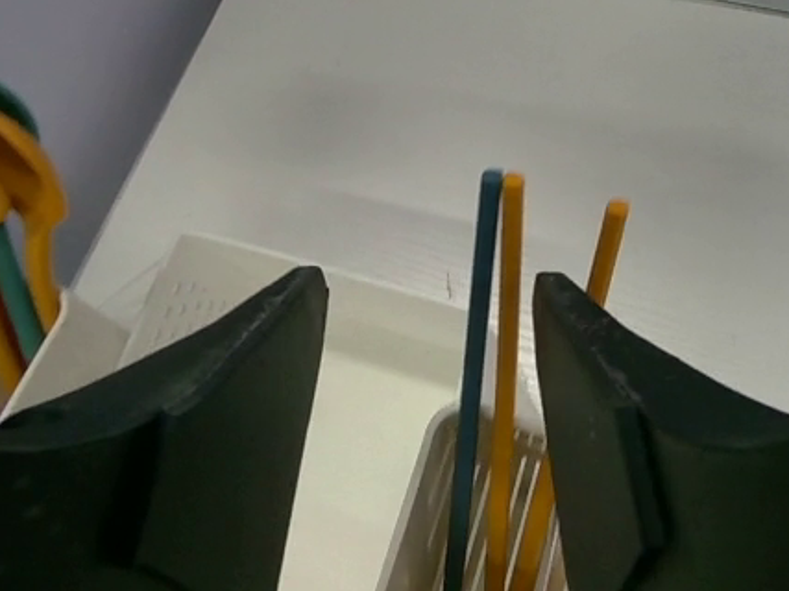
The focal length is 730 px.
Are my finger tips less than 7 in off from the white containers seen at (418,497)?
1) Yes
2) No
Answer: 1) Yes
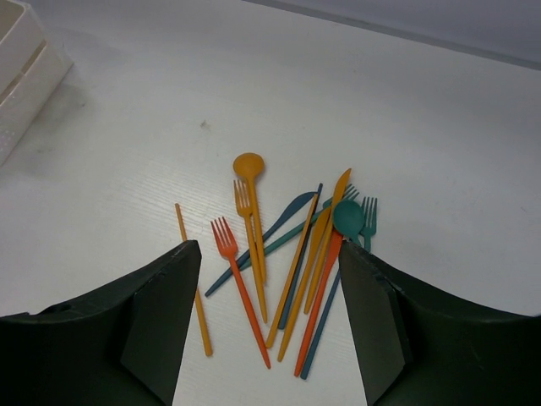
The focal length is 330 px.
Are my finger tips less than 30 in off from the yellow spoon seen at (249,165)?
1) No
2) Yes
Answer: 2) Yes
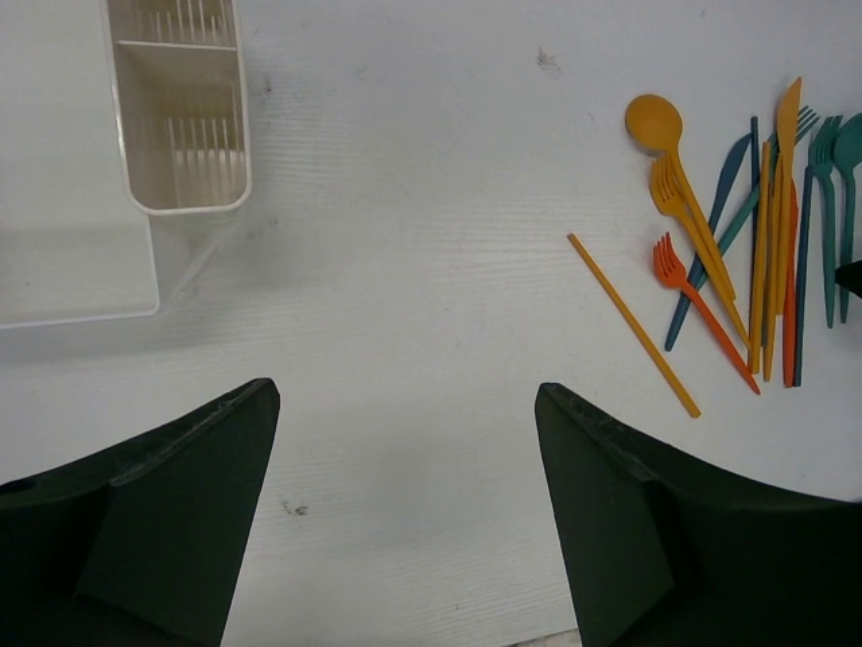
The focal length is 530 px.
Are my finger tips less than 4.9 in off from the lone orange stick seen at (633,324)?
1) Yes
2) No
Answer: 2) No
